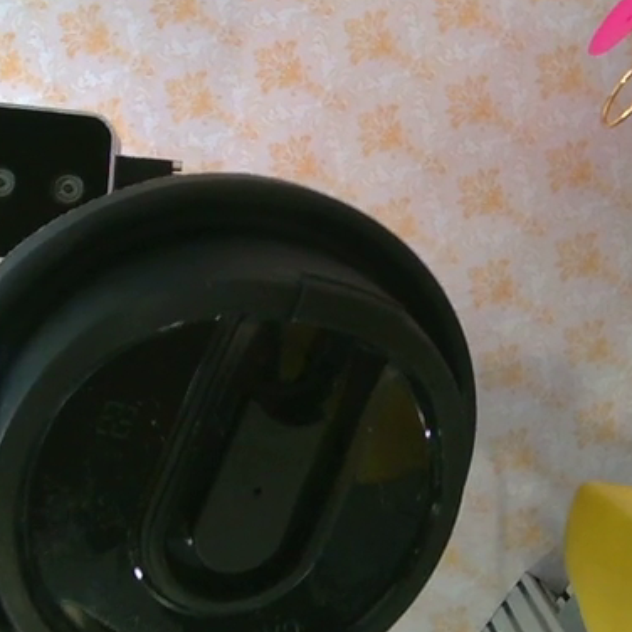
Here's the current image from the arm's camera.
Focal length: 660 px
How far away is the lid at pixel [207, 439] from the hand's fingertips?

14 millimetres

